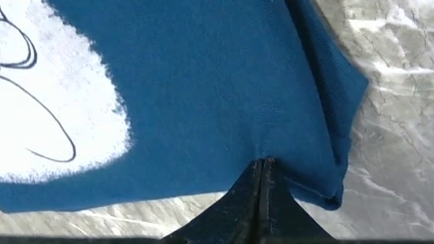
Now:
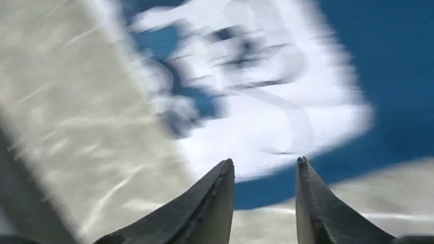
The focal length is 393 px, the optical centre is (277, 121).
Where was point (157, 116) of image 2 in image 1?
hidden
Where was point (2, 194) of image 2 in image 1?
out of view
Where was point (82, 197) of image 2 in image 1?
out of view
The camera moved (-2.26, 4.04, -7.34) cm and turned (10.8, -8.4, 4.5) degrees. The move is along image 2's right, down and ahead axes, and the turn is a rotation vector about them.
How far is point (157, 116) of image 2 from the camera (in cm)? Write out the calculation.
Match in image 1: hidden, so can't triangulate
Depth by eye ≈ 30.4 cm
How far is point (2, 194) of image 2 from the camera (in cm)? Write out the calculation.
Match in image 1: out of view, so can't triangulate
Depth by eye ≈ 45.1 cm
